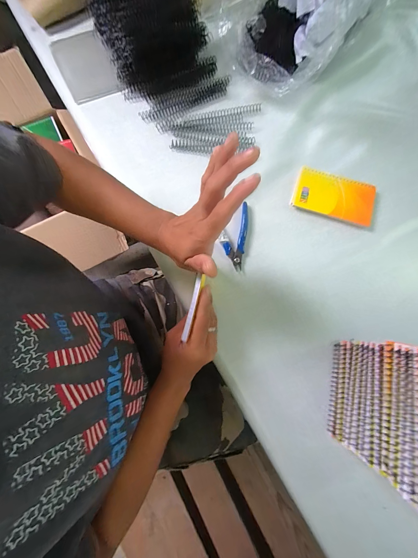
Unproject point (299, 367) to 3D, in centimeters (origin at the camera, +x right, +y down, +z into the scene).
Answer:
(13.4, 13.1, 33.9)

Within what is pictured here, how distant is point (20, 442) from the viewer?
16.9 centimetres

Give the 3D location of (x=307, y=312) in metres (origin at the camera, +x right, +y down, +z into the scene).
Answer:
(0.156, 0.053, 0.360)

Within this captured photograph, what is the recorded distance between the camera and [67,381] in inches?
8.33

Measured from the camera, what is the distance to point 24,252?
20.6 centimetres

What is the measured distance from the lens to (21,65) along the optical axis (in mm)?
551

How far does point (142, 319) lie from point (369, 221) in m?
0.442

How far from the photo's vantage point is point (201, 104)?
441mm

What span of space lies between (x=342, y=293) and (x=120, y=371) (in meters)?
0.344

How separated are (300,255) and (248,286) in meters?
0.103

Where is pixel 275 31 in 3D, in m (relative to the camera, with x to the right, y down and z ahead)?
(0.127, -0.473, 0.435)

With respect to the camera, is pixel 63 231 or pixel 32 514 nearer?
pixel 32 514

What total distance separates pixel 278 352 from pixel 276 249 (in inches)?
6.51

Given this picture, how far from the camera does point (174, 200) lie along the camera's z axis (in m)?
0.400

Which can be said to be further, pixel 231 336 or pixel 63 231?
pixel 63 231

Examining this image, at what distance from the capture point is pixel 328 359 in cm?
33.6

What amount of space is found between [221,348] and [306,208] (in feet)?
0.898

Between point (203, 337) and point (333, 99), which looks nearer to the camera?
point (203, 337)

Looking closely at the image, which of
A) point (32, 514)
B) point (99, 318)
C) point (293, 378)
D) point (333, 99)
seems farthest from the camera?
point (333, 99)

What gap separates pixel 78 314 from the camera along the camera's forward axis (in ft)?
0.778

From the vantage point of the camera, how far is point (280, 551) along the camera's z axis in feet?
2.602

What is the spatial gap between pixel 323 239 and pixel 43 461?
437 millimetres

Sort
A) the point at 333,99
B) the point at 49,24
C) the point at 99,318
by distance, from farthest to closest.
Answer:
1. the point at 49,24
2. the point at 333,99
3. the point at 99,318
